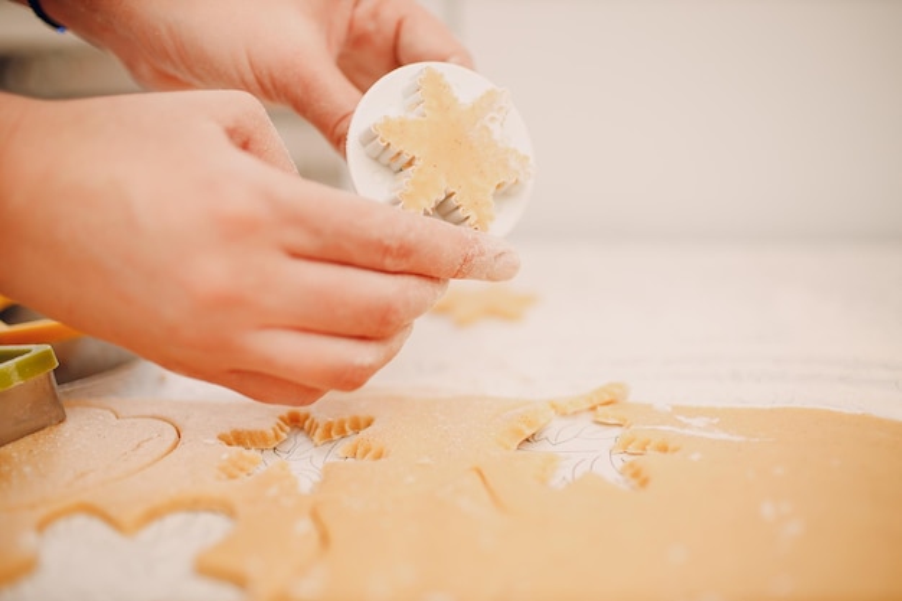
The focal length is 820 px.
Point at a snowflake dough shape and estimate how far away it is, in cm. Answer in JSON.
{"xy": [453, 150], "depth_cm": 27.2}
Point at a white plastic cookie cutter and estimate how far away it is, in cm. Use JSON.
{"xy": [392, 162], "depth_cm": 27.2}
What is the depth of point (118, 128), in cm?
21.8
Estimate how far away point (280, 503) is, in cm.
22.2
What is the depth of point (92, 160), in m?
0.214
